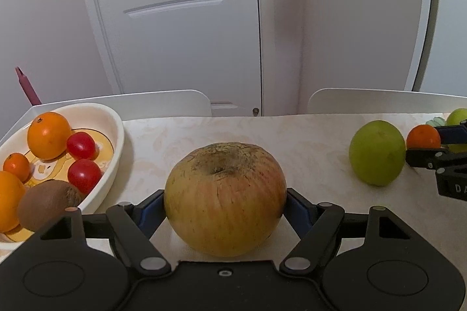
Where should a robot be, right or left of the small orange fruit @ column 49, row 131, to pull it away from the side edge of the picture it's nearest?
Right.

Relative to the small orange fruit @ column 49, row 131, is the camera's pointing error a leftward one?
No.

